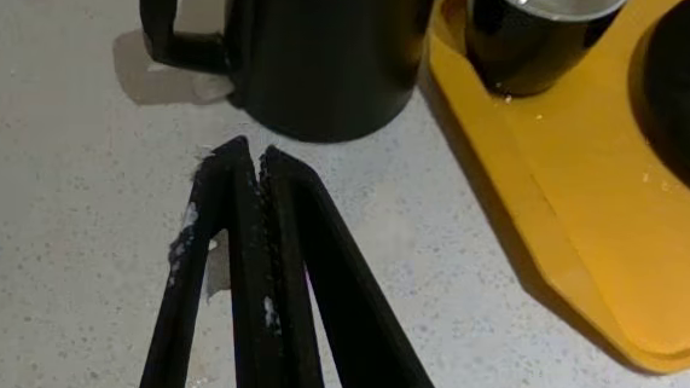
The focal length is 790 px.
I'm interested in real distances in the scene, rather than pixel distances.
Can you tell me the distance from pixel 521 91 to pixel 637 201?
101mm

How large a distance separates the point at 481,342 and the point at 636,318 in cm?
9.3

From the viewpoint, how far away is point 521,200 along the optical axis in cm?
50.5

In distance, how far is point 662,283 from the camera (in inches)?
20.44

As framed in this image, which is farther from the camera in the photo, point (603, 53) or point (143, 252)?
point (603, 53)

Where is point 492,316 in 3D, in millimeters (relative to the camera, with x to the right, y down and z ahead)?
(85, 73, 496)

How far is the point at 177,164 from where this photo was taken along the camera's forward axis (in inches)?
20.35

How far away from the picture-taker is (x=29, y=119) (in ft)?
1.702

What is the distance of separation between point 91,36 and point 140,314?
22.8cm

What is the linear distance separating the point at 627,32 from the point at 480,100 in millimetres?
146

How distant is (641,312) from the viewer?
50.7cm

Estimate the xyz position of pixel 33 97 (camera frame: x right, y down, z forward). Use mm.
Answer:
(-223, -70, 528)

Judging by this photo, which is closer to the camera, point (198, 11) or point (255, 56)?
point (255, 56)

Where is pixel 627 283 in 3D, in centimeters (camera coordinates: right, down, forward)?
(16.6, 5.4, 51.6)

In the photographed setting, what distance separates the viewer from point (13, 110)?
0.521 metres

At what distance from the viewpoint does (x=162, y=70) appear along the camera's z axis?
1.819ft

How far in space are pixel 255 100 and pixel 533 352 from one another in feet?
0.757

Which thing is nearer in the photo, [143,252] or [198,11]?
[143,252]

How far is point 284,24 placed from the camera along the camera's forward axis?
0.446 meters

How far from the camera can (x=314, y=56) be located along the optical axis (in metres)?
0.464

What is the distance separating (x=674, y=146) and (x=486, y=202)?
12.6 cm
